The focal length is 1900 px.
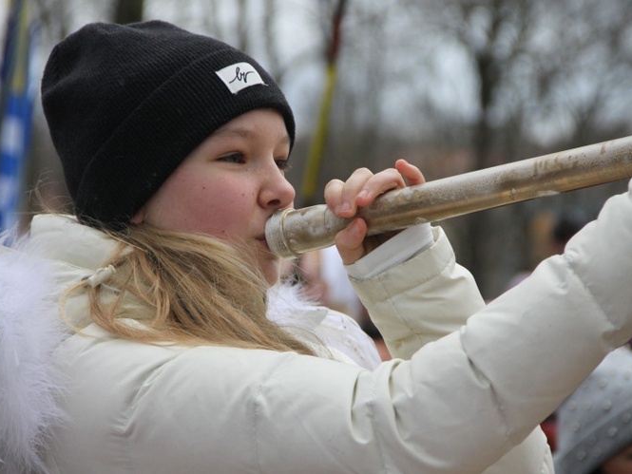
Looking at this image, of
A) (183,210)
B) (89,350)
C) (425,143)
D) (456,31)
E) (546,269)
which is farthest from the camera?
(425,143)

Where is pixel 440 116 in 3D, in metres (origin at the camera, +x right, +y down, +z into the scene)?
(2.19, -2.12, 33.38)

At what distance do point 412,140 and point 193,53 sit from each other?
33412mm

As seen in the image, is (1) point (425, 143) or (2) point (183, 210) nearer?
(2) point (183, 210)

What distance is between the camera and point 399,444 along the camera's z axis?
273 centimetres

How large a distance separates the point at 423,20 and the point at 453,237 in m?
9.02

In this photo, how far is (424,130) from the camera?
3566 cm

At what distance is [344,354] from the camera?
4145 millimetres

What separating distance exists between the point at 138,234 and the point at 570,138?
88.9 ft

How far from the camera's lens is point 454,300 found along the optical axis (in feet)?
12.5

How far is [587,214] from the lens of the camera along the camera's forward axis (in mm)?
11736

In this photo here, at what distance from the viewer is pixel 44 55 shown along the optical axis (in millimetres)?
32434

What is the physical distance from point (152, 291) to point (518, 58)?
26.5 m

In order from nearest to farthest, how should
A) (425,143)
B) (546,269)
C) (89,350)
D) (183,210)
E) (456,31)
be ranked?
(546,269) → (89,350) → (183,210) → (456,31) → (425,143)

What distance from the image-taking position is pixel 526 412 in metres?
2.68

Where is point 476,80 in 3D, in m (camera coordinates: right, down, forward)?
(2.55, -2.49, 30.14)

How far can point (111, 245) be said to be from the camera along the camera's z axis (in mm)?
3746

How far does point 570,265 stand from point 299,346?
3.18 feet

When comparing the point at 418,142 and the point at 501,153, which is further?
the point at 418,142

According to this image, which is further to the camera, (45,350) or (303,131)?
(303,131)

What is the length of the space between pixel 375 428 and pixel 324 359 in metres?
0.31

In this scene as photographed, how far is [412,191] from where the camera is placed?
351 cm

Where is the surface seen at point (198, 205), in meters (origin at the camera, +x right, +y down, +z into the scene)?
(-0.24, -0.06, 3.81)
